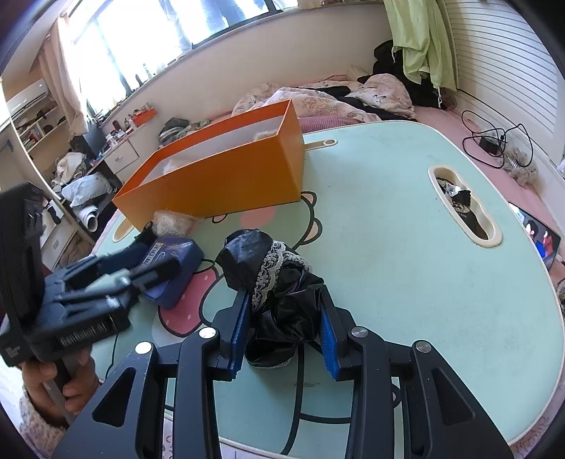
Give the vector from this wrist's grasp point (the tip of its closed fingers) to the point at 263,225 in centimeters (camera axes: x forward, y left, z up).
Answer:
(5.5, 1.6, 4.6)

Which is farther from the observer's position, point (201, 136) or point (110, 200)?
point (110, 200)

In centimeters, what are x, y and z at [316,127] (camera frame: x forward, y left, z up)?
(33.9, -6.1, 18.8)

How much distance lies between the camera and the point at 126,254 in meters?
0.164

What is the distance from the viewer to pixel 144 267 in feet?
0.438

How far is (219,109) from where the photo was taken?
1.245 metres

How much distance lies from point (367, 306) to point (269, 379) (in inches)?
2.67

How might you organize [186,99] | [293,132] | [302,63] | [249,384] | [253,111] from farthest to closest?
[186,99], [302,63], [253,111], [293,132], [249,384]

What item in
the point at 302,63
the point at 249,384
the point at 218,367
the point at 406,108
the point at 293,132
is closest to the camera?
the point at 218,367

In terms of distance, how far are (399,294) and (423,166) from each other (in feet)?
0.458

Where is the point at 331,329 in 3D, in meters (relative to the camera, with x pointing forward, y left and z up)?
(0.076, -0.019, -0.036)

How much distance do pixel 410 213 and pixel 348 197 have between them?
55 millimetres

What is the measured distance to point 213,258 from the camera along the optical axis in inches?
6.88

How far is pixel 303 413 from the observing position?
8.1cm

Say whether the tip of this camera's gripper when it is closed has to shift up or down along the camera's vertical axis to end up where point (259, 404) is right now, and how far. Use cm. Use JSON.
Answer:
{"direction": "down", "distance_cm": 5.4}

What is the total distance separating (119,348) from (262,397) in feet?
0.486

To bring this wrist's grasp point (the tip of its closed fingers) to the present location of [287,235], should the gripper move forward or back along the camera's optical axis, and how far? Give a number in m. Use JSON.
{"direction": "forward", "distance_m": 0.039}

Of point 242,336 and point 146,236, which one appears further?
point 146,236

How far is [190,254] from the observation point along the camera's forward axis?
16.7cm

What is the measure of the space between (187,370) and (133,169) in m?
1.665

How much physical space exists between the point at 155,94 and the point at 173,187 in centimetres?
159.9

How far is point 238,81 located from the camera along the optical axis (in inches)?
42.56

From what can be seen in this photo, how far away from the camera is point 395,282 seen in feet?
0.376

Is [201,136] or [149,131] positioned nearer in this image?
[201,136]

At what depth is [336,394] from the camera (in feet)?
0.276

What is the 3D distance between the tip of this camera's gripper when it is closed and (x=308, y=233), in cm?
5.4

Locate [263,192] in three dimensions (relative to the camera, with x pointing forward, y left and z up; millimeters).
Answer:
(187, 16, 38)
